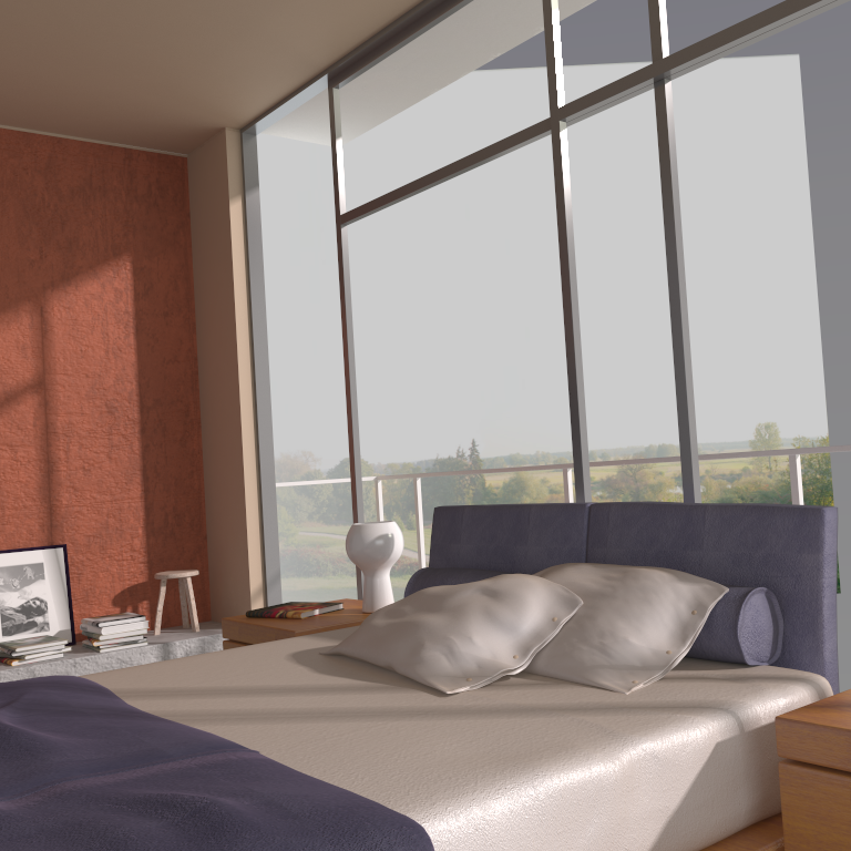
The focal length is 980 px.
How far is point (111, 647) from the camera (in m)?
5.263
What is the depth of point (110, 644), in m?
5.268
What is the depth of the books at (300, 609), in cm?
388.5
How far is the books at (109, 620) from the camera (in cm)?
528.2
